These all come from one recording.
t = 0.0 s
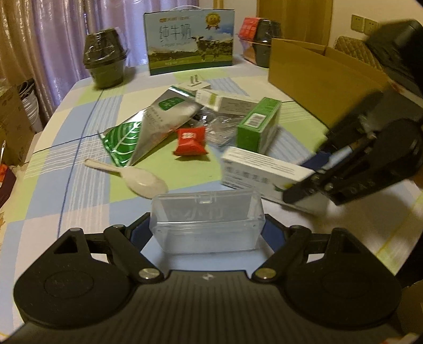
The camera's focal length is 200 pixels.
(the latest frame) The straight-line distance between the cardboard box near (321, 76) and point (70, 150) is 0.479 m.
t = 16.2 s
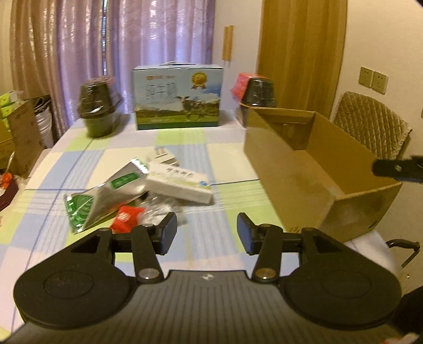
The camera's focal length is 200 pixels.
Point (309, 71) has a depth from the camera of 0.764 m.
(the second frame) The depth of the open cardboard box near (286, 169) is 0.313 m.
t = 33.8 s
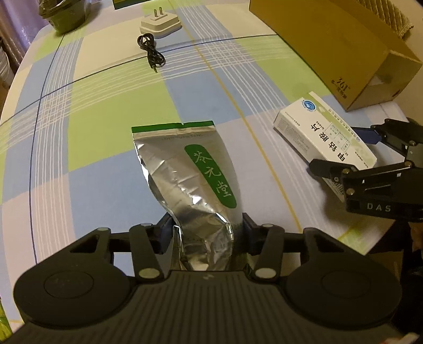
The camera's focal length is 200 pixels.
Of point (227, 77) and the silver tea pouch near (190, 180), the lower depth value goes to the silver tea pouch near (190, 180).
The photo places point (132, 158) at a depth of 0.198 m.
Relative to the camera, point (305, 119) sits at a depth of 0.191 m.
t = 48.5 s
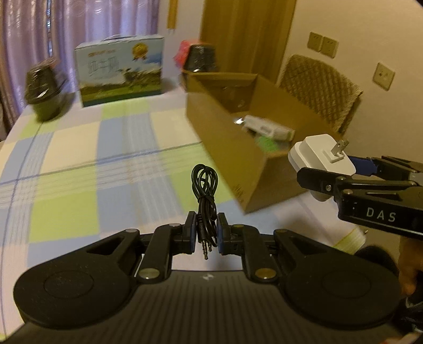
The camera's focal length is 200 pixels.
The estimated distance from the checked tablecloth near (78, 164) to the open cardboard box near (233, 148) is 0.322 m.
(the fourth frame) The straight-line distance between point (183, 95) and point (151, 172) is 0.372 m.
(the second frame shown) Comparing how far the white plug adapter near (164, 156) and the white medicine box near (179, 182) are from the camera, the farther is the white plug adapter.
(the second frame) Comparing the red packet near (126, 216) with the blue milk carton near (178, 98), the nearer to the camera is the red packet.
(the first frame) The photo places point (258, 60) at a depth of 0.587 m.
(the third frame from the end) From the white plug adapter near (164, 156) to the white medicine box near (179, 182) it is 0.121 m.
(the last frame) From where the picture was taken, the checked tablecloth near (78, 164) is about 0.357 m away.
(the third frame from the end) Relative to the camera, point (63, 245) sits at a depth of 0.250 m.
